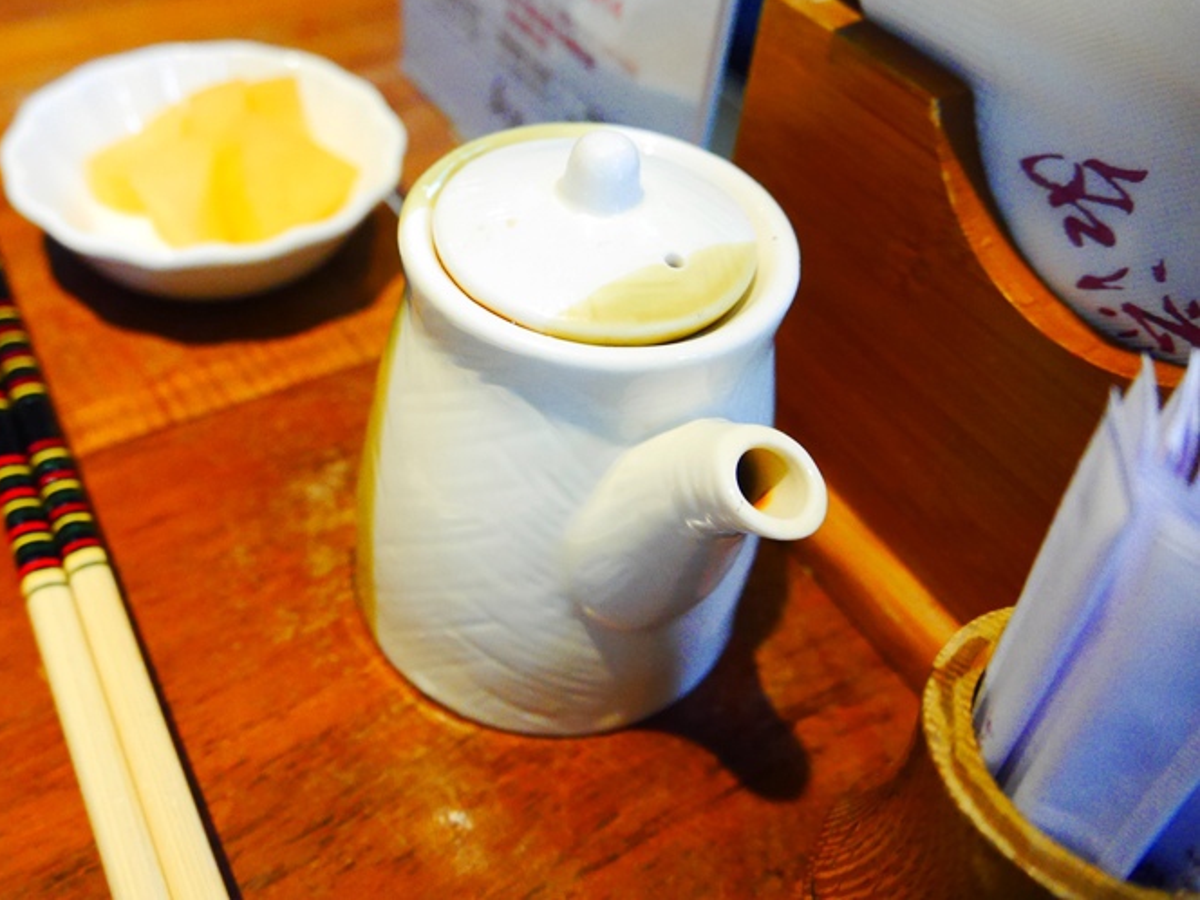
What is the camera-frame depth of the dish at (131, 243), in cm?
26.9
